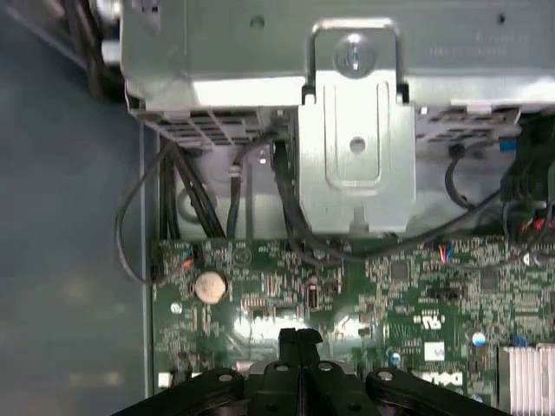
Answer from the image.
> In the real world, how wide is the coin battery in cm?
2.1 centimeters
> The coin battery and the metal drive cage: which is further from the camera?
The coin battery
